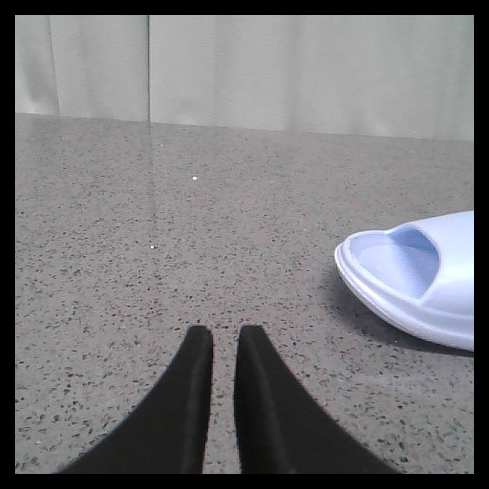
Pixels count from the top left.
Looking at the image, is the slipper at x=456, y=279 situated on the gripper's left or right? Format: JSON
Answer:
{"estimate": "right"}
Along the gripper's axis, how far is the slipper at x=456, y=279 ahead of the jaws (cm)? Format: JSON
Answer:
{"estimate_cm": 10.7}
